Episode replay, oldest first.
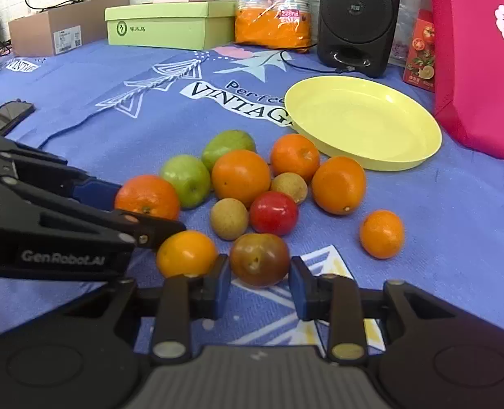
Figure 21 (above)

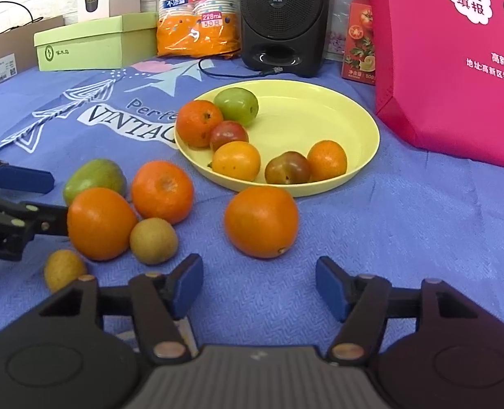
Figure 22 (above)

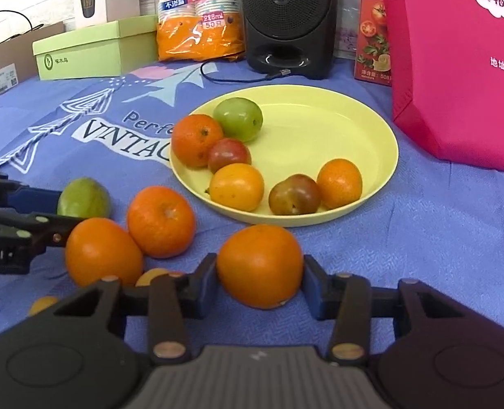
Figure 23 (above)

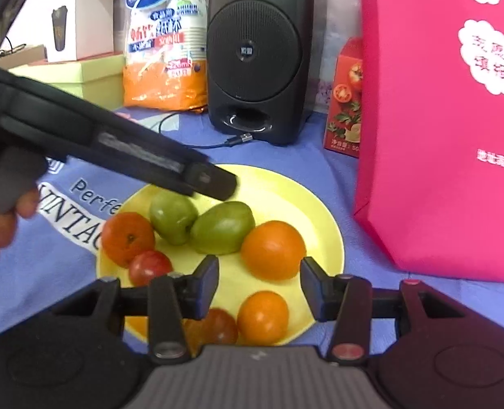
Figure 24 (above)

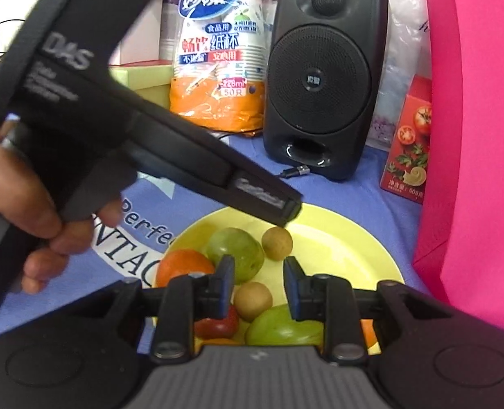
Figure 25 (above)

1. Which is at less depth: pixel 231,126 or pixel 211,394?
pixel 211,394
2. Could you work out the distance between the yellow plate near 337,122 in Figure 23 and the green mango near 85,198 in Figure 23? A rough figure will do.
23 cm
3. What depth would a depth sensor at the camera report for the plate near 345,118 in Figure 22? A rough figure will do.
29 cm
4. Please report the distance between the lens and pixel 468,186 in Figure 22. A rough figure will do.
22 cm
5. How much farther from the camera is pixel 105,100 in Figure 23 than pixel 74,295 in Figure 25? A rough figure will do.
17 cm
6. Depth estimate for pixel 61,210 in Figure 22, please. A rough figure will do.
16 cm
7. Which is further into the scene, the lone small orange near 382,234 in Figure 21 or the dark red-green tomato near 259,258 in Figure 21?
the lone small orange
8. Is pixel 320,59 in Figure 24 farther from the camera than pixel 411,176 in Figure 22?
yes
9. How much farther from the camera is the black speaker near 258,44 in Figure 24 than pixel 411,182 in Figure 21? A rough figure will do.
4 cm
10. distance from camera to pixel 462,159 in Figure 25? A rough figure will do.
17 cm
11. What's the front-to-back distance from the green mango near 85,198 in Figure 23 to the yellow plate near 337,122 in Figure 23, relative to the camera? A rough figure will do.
10 cm
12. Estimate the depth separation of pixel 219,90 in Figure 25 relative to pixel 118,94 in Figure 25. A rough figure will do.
30 cm
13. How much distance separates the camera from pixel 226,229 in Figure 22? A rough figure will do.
17 cm
